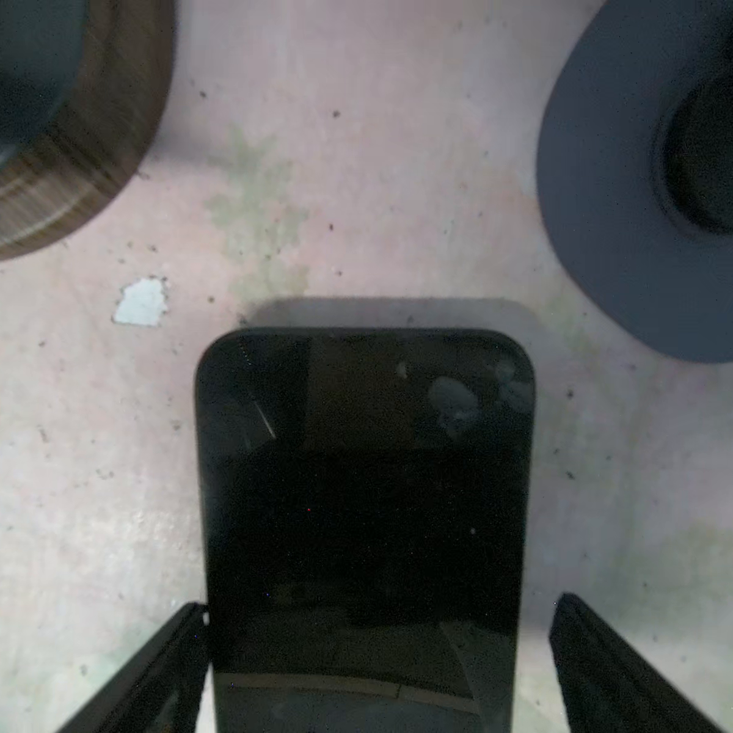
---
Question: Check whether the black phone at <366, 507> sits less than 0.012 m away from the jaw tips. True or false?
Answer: False

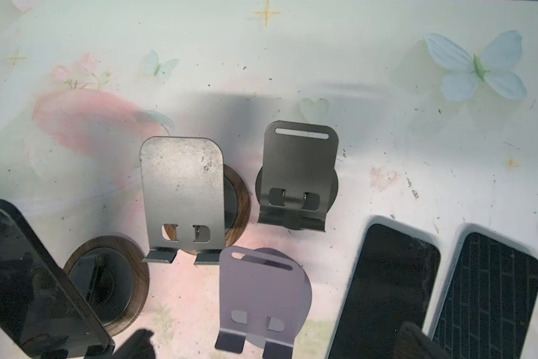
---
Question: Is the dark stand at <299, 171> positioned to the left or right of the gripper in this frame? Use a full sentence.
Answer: For alignment with the dark stand at <299, 171>, the direction of travel is right.

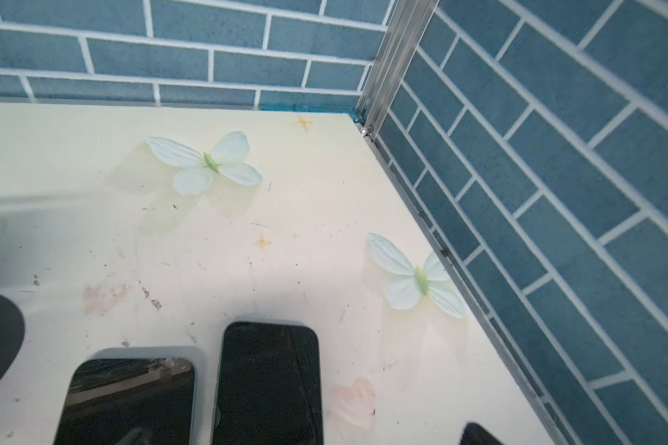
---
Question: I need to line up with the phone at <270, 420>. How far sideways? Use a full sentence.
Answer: To line the gripper up with the phone at <270, 420>, it needs to move 0.017 m to the left.

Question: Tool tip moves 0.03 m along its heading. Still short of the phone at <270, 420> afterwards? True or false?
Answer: True

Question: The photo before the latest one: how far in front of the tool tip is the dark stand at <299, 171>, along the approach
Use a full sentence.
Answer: The along-axis distance from the fingertips to the dark stand at <299, 171> works out to 0.153 m.

